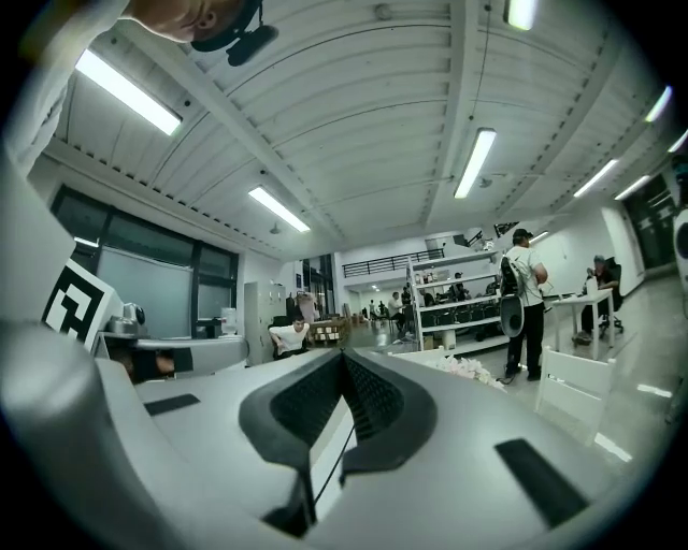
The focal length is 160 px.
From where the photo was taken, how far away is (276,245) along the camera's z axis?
393.8 cm

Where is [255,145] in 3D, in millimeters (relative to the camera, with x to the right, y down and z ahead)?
(-850, -1193, 1186)

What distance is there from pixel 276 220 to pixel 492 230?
4656 millimetres

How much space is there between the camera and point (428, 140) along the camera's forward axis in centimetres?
144.3

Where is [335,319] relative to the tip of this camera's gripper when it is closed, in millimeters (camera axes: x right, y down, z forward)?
(-242, 1253, 4161)

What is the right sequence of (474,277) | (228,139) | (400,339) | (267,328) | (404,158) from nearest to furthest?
(228,139)
(404,158)
(474,277)
(267,328)
(400,339)

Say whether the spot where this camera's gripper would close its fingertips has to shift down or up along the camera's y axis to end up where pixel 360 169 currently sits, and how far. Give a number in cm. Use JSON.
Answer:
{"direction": "up", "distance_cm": 139.1}

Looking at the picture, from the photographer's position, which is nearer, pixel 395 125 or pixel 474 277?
pixel 395 125

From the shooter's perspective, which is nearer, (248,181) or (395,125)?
(395,125)

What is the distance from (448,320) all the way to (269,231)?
395.5cm

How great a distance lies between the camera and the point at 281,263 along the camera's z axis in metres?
4.449

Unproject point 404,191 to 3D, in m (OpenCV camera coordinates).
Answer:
(0.971, -1.301, 2.399)

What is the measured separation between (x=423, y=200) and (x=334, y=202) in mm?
1588

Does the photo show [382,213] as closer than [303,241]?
Yes

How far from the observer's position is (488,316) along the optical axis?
237.5cm

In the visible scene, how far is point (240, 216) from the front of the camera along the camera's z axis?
8.264 feet

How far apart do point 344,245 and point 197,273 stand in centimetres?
316.9

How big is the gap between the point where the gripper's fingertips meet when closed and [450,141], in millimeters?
2154

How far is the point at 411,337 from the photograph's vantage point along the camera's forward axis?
352.6 cm

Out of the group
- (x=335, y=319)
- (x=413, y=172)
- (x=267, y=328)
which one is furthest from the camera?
(x=335, y=319)

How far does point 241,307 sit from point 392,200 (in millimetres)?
3595

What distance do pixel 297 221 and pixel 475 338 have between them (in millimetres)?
3965

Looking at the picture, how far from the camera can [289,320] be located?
2.964 meters

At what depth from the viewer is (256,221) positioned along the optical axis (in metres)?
2.779

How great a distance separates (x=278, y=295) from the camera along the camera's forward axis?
3493 millimetres

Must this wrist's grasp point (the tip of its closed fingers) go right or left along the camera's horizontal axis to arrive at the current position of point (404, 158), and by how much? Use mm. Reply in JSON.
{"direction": "right", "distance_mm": 761}

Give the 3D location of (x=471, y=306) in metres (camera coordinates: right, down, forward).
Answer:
(2.429, 0.681, 2.620)
